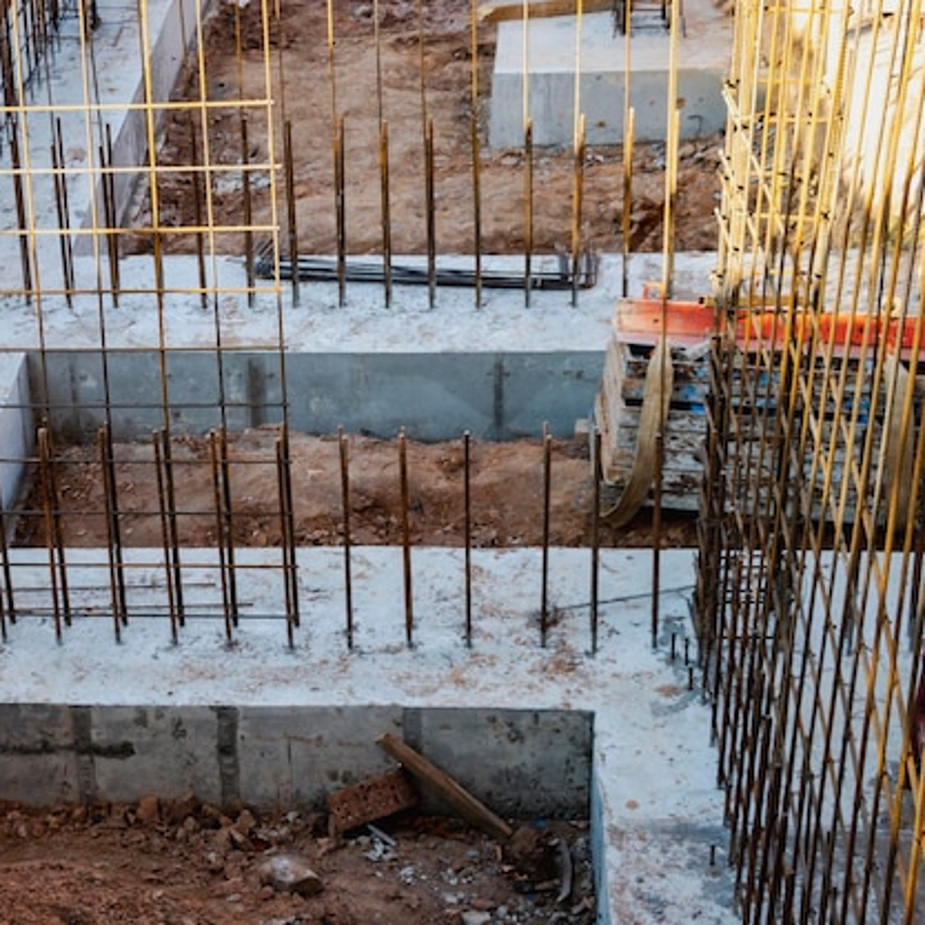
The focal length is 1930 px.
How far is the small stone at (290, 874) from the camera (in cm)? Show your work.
Edges: (257, 869), (322, 880)
Actual size: about 19.1 cm
Apparent size = sqrt((322 - 257)^2 + (880 - 869)^2) = 66 px
Depth = focal length * actual size / apparent size = 1930 * 19.1 / 66 = 558.5 cm
